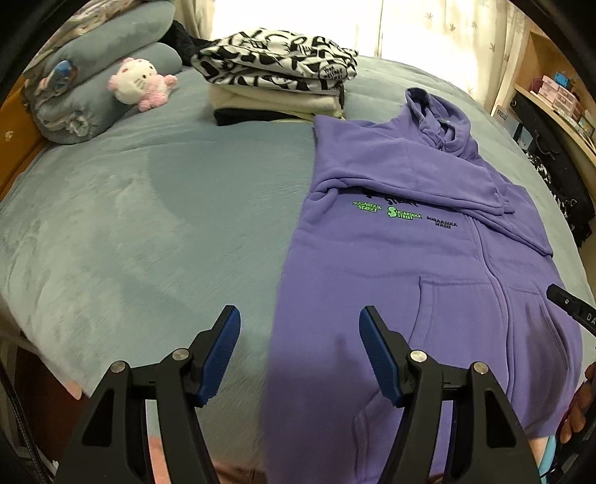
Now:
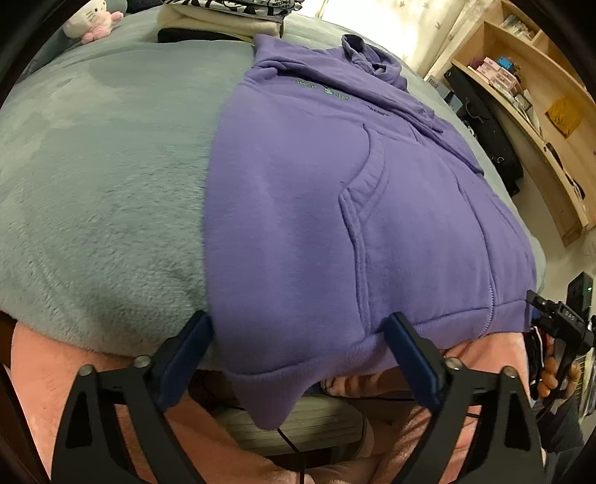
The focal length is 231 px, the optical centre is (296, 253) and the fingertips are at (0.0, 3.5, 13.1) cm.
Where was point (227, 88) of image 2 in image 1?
[283, 247]
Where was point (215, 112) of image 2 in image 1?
[272, 297]
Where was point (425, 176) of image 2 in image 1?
[469, 343]
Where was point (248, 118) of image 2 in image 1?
[301, 315]
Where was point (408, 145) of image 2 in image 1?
[464, 287]
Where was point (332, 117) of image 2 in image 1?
[388, 274]
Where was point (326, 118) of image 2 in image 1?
[381, 278]
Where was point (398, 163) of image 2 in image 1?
[443, 328]
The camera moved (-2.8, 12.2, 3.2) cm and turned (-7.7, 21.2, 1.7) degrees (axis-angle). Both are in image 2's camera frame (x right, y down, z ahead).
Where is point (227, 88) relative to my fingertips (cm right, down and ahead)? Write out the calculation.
In image 1: (283, 247)
Lens distortion: too large to triangulate
Depth by eye: about 17.1 cm
Right of the camera: about -6.6 cm
Down from the camera: about -15.7 cm
Offset = (right, down, depth) - fingertips = (-6.6, -15.7, 17.1) - (0.0, 3.5, 13.1) = (-6.6, -19.2, 4.0) cm
Would closing now pinch that exact spot? no
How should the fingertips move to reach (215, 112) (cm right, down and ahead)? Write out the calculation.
In image 1: (272, 297)
Lens distortion: too large to triangulate
Depth by eye: about 14.7 cm
Right of the camera: about -6.3 cm
Down from the camera: about -11.0 cm
Offset = (right, down, depth) - fingertips = (-6.3, -11.0, 14.7) - (0.0, 3.5, 13.1) = (-6.3, -14.5, 1.6) cm
Would closing now pinch that exact spot? no
